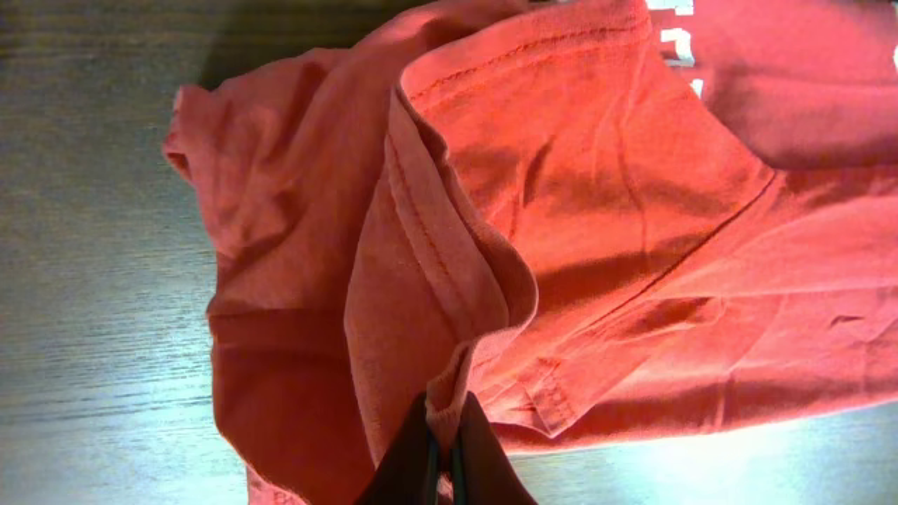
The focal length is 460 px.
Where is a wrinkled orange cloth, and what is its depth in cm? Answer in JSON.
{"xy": [438, 176], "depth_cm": 11.2}
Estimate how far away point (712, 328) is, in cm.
21.5
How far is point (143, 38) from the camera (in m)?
0.146
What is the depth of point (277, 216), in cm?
15.2
